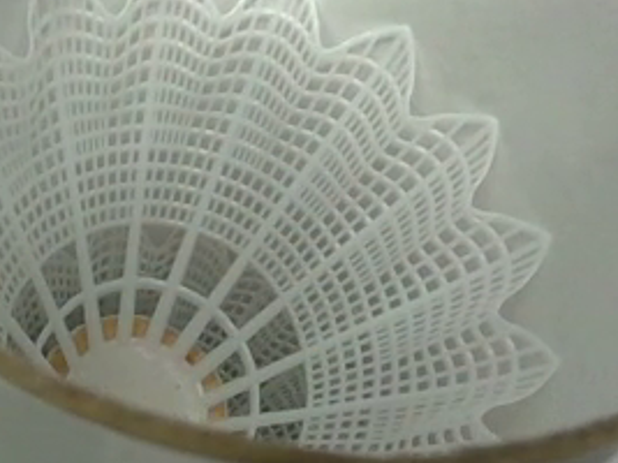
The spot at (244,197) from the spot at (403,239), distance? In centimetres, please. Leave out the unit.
2.6

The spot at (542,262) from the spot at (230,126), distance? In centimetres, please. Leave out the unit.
4.8

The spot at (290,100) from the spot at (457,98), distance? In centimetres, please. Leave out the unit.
2.4

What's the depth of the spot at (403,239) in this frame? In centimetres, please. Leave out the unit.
14.3

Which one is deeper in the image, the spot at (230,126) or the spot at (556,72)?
spot at (230,126)

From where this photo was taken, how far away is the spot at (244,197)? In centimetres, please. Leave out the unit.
15.4

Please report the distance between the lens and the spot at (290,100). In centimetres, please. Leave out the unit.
14.1

